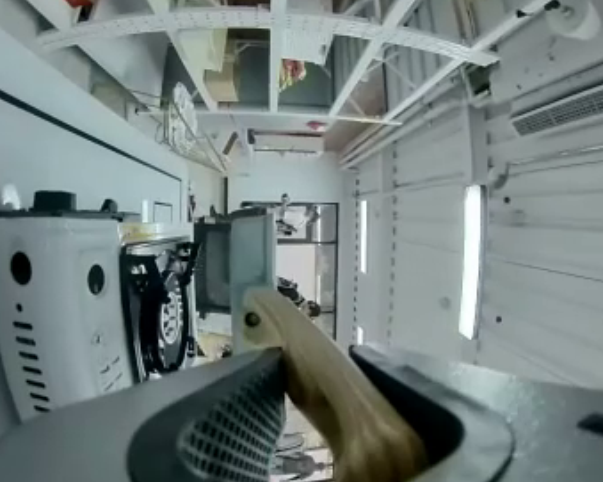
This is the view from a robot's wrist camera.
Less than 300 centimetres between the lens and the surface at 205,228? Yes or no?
Yes.
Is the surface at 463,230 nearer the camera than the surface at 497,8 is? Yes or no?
No.
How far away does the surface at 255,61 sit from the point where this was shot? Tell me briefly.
Around 172 centimetres.
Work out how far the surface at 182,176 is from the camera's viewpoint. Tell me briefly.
Close to 62 centimetres.
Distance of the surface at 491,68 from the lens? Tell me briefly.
It's 149 centimetres away.
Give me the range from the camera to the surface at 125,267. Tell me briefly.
Looks like 22 centimetres.
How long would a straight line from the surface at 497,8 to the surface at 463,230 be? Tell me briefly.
Around 214 centimetres.
